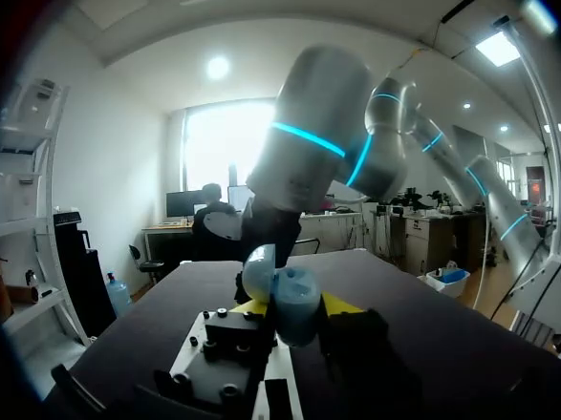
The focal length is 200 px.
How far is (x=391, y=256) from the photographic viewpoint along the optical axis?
6.842 feet

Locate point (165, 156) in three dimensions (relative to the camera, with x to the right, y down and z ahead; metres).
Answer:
(-1.851, -0.875, 2.778)

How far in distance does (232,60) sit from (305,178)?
2.396 meters

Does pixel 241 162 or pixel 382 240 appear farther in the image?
pixel 241 162

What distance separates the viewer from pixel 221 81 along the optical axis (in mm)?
2186

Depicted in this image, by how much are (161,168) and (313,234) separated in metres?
2.494

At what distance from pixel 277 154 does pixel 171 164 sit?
3175mm

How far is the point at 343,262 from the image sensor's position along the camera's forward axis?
582mm

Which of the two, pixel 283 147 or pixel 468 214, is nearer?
pixel 283 147

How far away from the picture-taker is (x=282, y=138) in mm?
191

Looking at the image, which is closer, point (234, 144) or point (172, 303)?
point (172, 303)

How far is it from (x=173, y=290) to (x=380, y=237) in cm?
250.4

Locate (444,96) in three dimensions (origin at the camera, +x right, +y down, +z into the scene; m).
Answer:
(2.604, -1.909, 2.043)

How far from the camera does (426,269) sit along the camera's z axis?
1.396 metres

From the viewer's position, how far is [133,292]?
1.784 m

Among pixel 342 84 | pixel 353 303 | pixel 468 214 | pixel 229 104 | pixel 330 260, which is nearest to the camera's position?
pixel 342 84

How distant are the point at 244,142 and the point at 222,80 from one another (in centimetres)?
98.8

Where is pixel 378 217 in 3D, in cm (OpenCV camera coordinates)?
(126.5, 8.5, 237.5)

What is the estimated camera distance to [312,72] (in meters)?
0.164

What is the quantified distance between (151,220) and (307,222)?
7.173 feet

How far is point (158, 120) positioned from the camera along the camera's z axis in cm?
245.7

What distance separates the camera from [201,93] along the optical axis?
93.00 inches

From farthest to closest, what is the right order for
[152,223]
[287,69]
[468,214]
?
[152,223], [287,69], [468,214]
